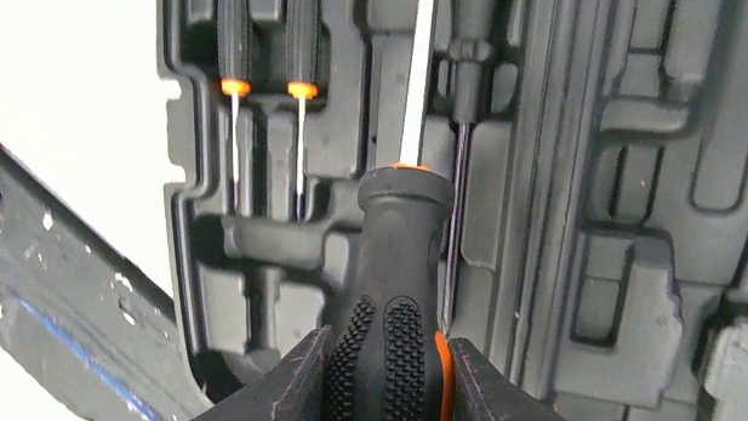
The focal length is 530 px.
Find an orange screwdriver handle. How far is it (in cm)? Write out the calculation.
Pixel: (388, 380)
Endpoints: (325, 371), (452, 371)
Size in pixels = 452 - 325 = 127 px
Physical size: about 3.0 cm
Depth = focal length * physical size / size in pixels = 530 * 3.0 / 127 = 12.5 cm
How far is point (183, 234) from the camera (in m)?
0.226
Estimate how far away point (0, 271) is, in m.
0.305
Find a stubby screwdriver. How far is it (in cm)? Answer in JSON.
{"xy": [306, 86], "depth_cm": 19.5}
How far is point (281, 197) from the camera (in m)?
0.212
